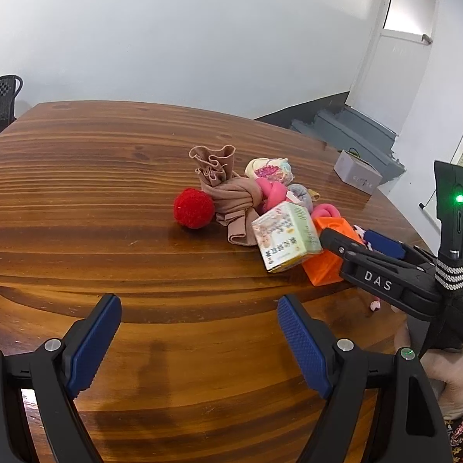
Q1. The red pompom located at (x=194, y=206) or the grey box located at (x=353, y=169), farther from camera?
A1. The grey box, it's more distant.

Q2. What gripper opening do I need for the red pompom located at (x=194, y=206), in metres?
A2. About 0.041 m, judging by the image.

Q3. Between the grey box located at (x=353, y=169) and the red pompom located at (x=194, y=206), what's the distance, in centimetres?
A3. Looks like 44.8 cm.

